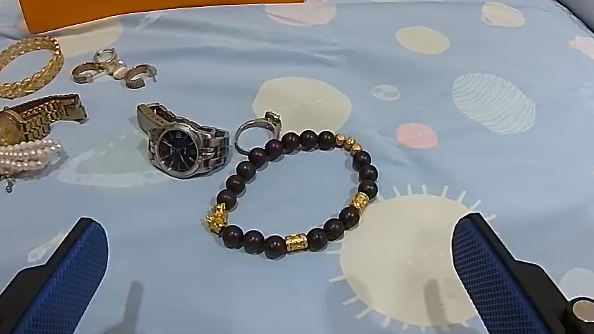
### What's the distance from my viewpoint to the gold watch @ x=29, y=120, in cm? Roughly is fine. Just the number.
19

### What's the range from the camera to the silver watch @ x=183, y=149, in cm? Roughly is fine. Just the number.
18

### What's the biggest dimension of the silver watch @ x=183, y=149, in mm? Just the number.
40

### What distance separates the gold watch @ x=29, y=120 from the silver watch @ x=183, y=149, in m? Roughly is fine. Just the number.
0.09

